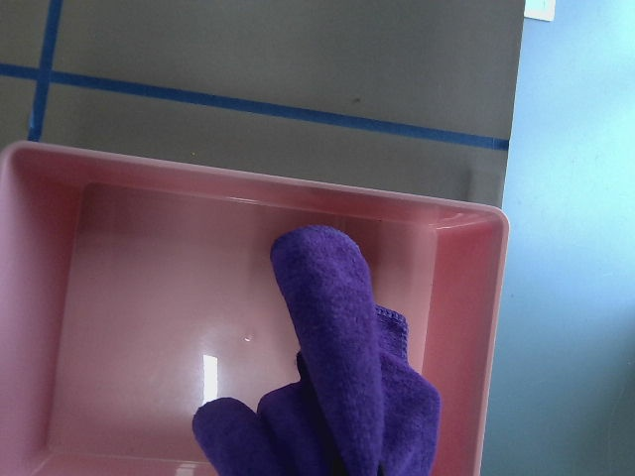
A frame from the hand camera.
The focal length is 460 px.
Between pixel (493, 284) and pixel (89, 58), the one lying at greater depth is pixel (89, 58).
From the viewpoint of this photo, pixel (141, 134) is 0.383 m away.
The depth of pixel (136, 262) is 0.378 m.
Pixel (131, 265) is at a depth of 0.377 m.
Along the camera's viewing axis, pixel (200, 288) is 0.383 m out.
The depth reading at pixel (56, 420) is 0.368 m.
